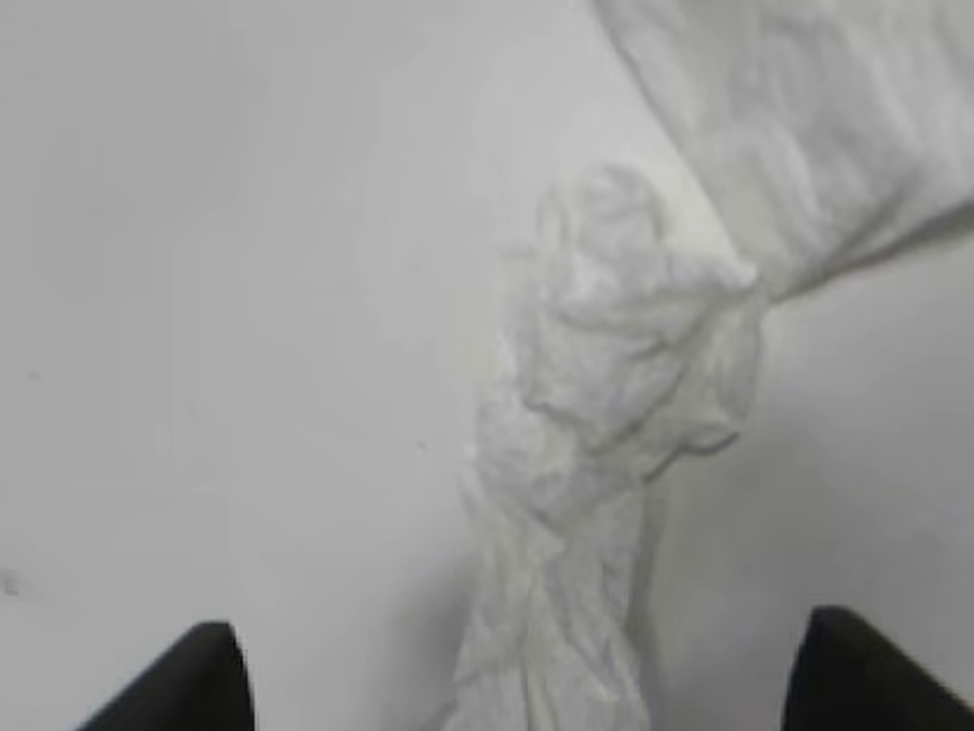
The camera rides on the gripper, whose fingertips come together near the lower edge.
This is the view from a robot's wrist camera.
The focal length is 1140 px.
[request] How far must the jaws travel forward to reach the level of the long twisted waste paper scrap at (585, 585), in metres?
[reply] About 0.035 metres.
